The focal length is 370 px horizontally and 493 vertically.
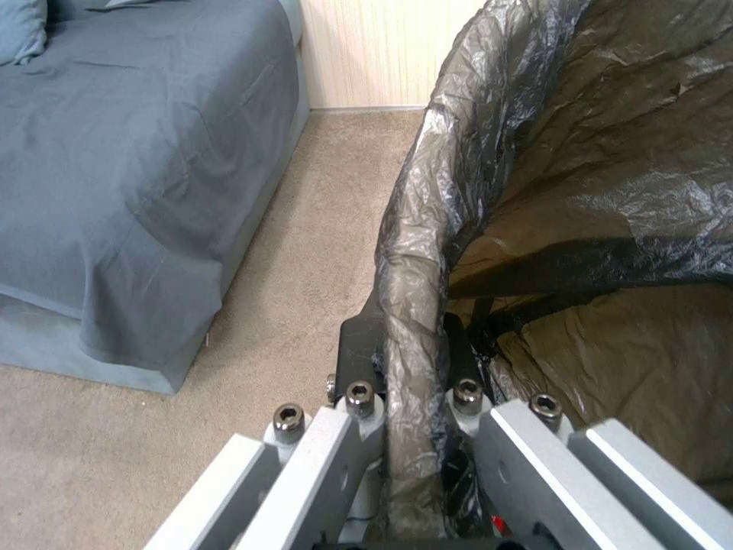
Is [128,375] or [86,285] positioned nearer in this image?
[86,285]

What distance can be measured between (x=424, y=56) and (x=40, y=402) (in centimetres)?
102.3

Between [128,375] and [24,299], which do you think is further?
[128,375]

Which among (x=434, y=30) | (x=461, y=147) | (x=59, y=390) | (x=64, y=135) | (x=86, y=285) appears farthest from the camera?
(x=434, y=30)

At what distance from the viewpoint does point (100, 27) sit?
0.875 metres

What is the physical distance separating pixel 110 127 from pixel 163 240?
0.635 ft

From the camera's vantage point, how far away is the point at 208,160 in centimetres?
62.9

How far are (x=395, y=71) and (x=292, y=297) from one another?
1.893ft

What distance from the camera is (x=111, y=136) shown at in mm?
572

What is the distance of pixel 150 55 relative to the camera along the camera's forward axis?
0.742 m

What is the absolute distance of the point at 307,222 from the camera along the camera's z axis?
0.881m

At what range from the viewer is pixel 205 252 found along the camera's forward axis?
23.88 inches

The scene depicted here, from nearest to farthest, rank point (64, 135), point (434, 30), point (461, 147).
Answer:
1. point (461, 147)
2. point (64, 135)
3. point (434, 30)

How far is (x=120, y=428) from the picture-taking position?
25.54 inches

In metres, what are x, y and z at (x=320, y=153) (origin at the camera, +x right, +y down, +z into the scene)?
(-0.124, -0.255, 1.024)

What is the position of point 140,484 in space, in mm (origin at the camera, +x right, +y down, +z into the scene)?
(-360, 247, 592)

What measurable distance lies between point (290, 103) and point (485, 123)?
858 mm

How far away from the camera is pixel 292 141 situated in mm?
1003

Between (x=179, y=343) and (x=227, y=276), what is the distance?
0.167 metres

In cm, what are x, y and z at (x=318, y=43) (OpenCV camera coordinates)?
(-12.9, -48.1, 102.2)

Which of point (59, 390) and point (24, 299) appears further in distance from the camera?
point (59, 390)

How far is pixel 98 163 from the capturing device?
1.745 ft

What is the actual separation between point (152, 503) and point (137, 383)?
0.553ft
